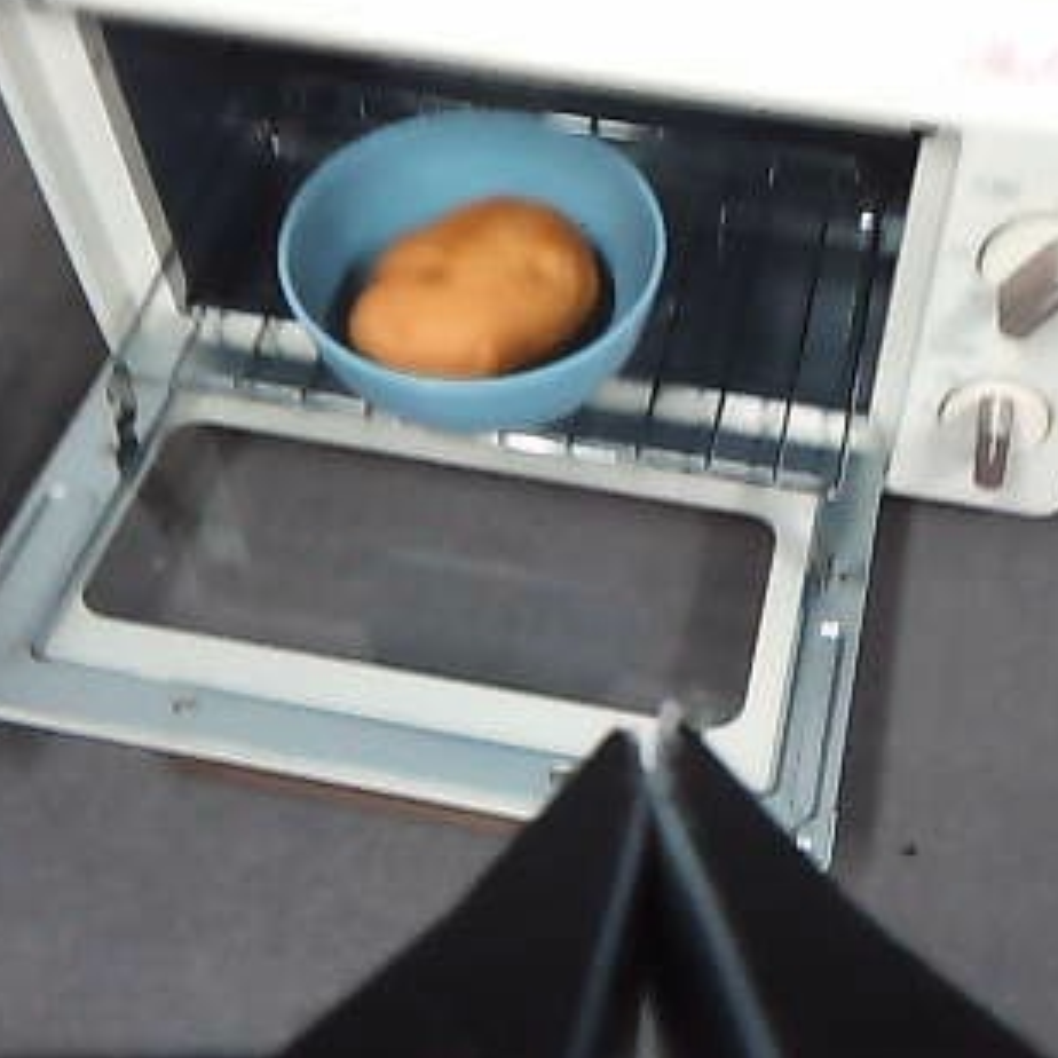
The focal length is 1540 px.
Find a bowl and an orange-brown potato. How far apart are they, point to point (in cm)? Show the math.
Bowl: pixel (475, 163), depth ≈ 51.6 cm
Orange-brown potato: pixel (475, 293), depth ≈ 47.1 cm
Gap across the image ≈ 4.9 cm
Depth gap = 51.6 - 47.1 = 4.5 cm
Distance = sqrt(gap across the image^2 + depth gap^2) = sqrt(4.9^2 + 4.5^2) = 6.7 cm
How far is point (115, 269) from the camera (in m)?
0.550
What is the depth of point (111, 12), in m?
0.453
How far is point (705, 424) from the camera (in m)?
0.567
